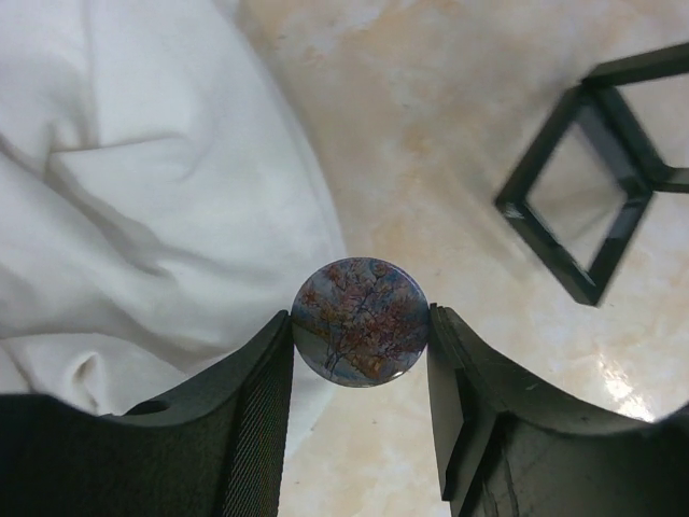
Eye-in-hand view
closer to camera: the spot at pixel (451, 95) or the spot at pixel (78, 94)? spot at pixel (78, 94)
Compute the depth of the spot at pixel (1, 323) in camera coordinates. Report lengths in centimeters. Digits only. 20.1
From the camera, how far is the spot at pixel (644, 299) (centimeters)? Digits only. 23.6
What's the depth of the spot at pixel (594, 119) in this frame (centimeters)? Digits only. 19.5
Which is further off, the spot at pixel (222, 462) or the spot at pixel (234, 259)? spot at pixel (234, 259)
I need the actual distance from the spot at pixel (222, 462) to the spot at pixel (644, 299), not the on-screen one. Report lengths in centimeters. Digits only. 24.2
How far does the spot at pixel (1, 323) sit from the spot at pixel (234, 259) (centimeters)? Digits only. 10.0
